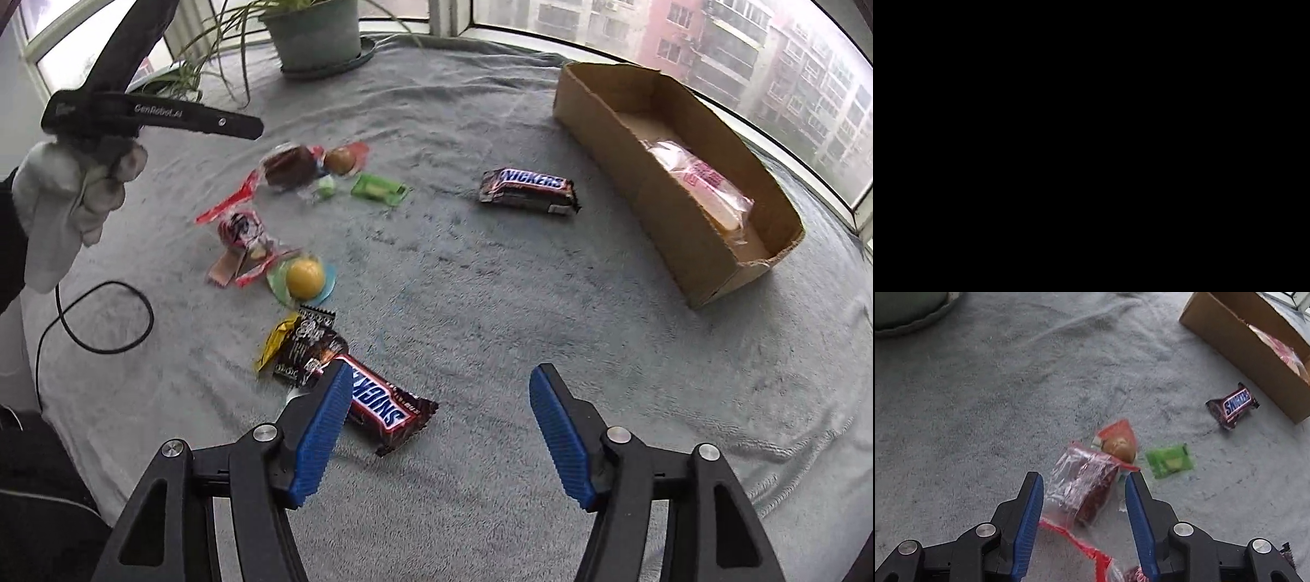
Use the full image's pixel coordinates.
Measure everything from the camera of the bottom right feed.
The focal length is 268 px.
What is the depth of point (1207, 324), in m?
0.311
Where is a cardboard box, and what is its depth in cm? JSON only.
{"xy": [1224, 325], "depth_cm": 29.5}
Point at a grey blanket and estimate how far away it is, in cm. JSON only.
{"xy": [1002, 364], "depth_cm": 22.7}
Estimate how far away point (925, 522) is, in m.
0.147
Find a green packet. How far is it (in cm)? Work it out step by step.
Pixel: (1170, 463)
Edge pixels: (1165, 447), (1173, 473)
Size in pixels = √((1173 - 1165)² + (473 - 447)²) = 27 px
Real size ≈ 2.4 cm
Distance from the camera = focal length · real size / size in pixels = 268 · 2.4 / 27 = 23.8 cm
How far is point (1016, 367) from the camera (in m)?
0.227
